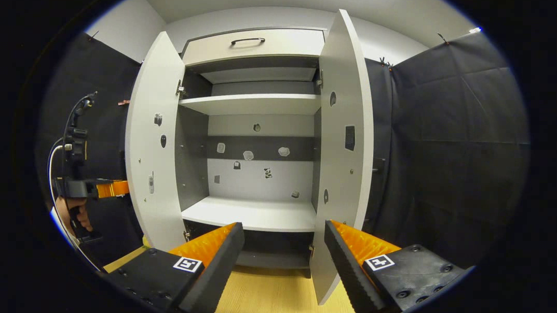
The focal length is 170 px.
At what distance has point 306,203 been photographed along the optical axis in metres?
0.681

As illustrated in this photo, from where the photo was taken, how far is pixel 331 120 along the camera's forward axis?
0.346m

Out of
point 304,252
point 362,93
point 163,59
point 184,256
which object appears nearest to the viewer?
point 184,256

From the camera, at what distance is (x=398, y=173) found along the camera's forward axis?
30.99 inches

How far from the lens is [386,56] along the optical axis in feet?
2.716

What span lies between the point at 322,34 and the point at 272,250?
0.939 meters

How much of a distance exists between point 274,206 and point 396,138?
2.713 feet

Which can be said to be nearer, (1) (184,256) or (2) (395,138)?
(1) (184,256)

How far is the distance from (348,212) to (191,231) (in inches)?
23.50

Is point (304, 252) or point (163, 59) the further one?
point (304, 252)

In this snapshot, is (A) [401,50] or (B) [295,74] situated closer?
(B) [295,74]

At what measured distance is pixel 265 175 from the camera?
717 millimetres

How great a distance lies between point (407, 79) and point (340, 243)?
1.133 meters

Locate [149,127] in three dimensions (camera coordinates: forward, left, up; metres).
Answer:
(0.332, 0.337, 0.080)

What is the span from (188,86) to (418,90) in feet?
3.737

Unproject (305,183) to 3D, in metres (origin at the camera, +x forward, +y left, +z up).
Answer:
(0.714, -0.118, -0.137)

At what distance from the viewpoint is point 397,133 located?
804 millimetres

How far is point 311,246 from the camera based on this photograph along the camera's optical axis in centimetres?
47.4

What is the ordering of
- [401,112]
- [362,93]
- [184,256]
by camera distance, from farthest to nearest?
[401,112]
[362,93]
[184,256]

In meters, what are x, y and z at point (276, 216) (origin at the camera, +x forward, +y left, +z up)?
(0.558, 0.008, -0.245)

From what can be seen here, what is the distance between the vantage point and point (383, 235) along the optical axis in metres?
0.803

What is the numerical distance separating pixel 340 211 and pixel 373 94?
35.98 inches

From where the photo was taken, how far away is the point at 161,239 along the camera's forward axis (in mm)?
340
